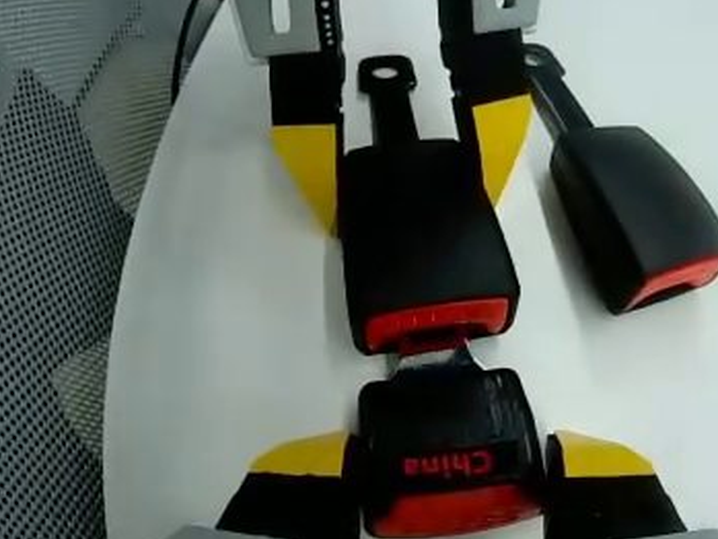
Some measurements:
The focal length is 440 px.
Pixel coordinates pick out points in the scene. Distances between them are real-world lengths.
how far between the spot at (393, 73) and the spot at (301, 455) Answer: 17.7 cm
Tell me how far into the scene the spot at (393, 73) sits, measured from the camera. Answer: 20.0 cm
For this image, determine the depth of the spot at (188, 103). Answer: 21.8 cm
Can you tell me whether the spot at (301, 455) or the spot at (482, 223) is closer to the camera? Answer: The spot at (301, 455)
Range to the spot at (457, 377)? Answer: 12.2 cm
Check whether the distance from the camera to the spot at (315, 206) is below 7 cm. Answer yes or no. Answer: No
